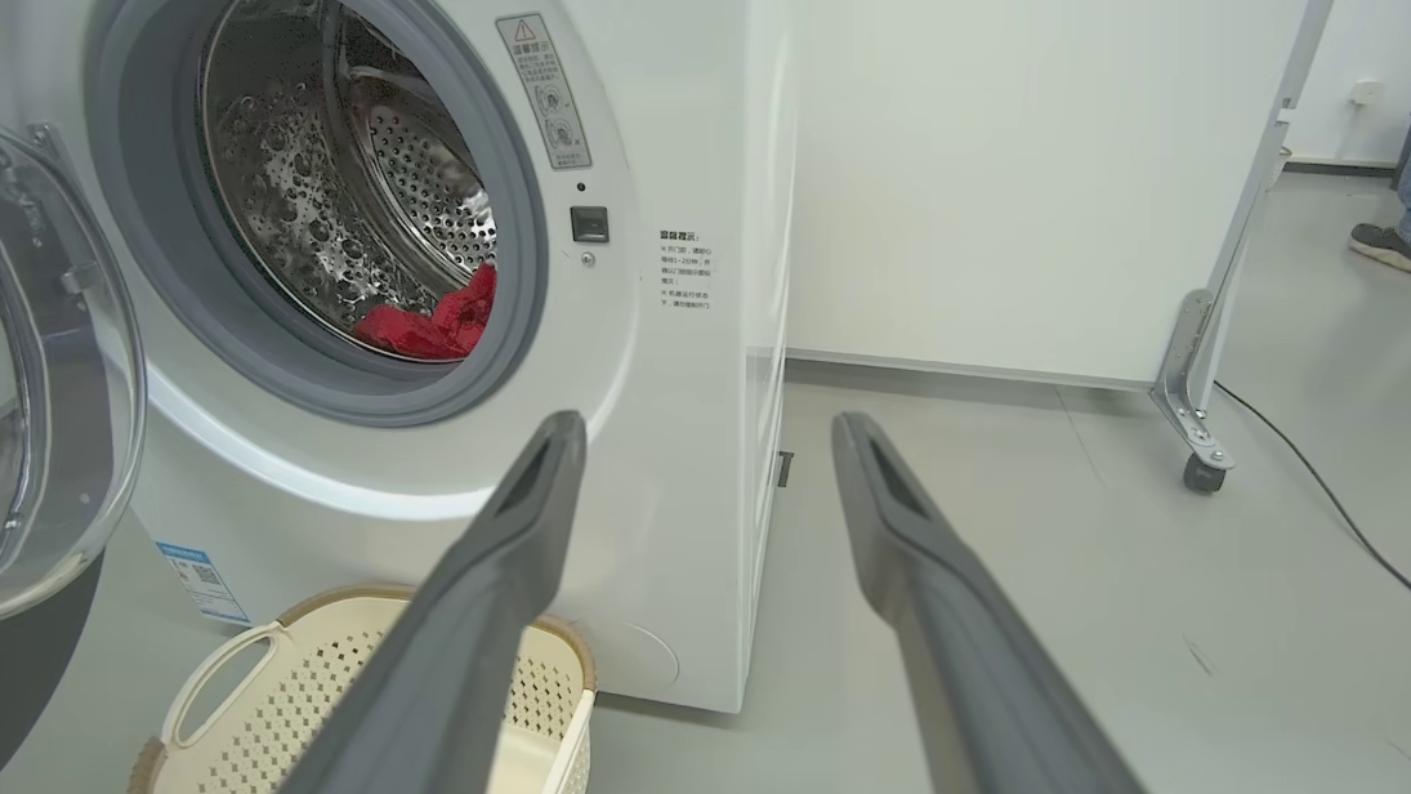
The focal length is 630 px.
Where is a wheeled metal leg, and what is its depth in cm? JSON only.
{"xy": [1208, 468], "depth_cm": 82.7}
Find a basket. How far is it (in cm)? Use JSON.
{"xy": [205, 777], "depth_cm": 44.8}
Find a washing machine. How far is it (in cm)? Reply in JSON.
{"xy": [406, 124], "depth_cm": 73.5}
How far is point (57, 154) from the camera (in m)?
0.413
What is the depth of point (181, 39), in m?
0.397
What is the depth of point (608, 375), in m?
0.415
